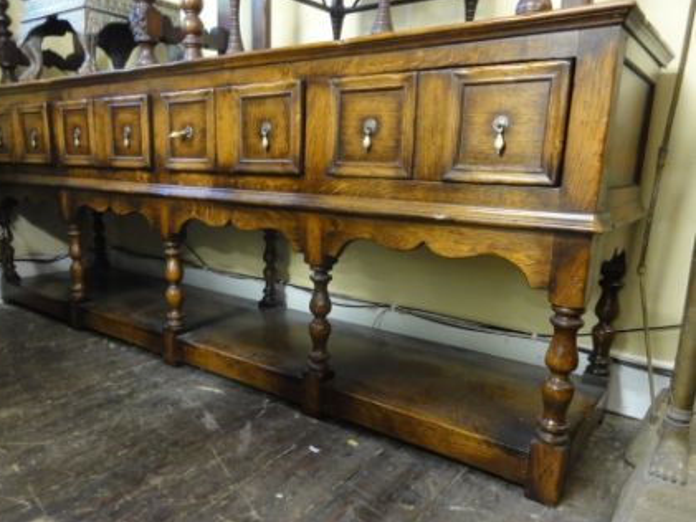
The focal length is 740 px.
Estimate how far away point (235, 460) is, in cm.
174.5
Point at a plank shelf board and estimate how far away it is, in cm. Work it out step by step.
Location: (361, 365)
Endpoints: (9, 286), (584, 435)
Apparent size = √((584 − 9)² + (435 − 286)²) = 594 px
Actual size ≈ 162.8 cm
Depth = focal length × actual size ÷ apparent size = 740 × 162.8 ÷ 594 = 202.8 cm
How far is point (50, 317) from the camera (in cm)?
274.6
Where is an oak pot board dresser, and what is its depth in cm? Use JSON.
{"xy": [346, 180], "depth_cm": 174.6}
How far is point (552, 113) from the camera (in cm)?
146.6
